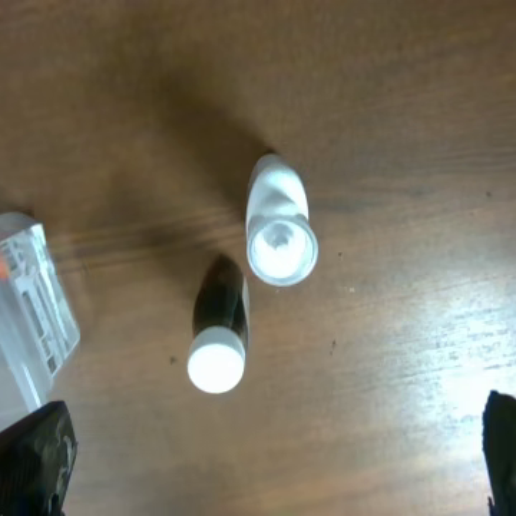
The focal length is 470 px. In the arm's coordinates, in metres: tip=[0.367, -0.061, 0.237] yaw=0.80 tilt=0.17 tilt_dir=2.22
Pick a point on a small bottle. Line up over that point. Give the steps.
Small bottle: at (217, 357)
Going straight down, the gripper lands at: (254, 254)
Offset right in the image ≈ -0.018 m
Offset up in the image ≈ -0.054 m
Image right, in the arm's axes = (cos(yaw), sin(yaw)) = (cos(0.80), sin(0.80)) = (0.697, 0.717)
Image up, in the arm's axes = (-sin(yaw), cos(yaw)) = (-0.717, 0.697)
Move = offset right × image right + offset up × image up = -0.018 × (0.697, 0.717) + (-0.054) × (-0.717, 0.697) = (0.026, -0.051) m
Goal = tip + move = (0.367, -0.061) + (0.026, -0.051) = (0.393, -0.112) m
Length of the move = √(0.026² + (-0.051)²) = 0.057 m
Lined up before moving (within 0.02 m)? 0.057 ≥ 0.02, so no
